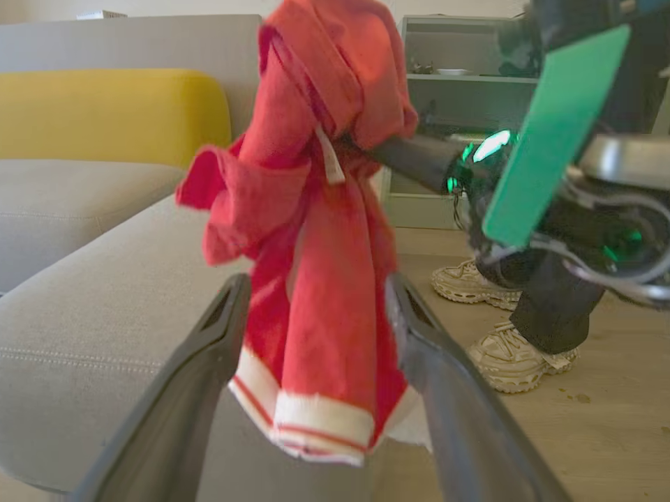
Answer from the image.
1. Would you say the surface at (68, 166) is behind the surface at (303, 86), depth-wise, from the camera's view?
yes
2. What distance is the surface at (33, 250) from the camera at? (in inches) Leave out the unit.
30.2
3. What is the depth value of the surface at (125, 385)? (in inches) Leave out the unit.
14.3
4. how far is it the surface at (125, 385) to the surface at (518, 101)
(in inches) Leave out the unit.
60.9
5. Is the surface at (99, 390) at less than 30 in from the camera?
yes
6. What distance separates the surface at (440, 93) from the camera? (in inches) Leave out the unit.
53.2
7. Find the real distance, not the image one, between the surface at (68, 166) and the surface at (440, 93). (in inches) Leave out the unit.
53.5
8. Estimate the camera's range to the surface at (518, 101). (in inches) Leave out the unit.
52.4
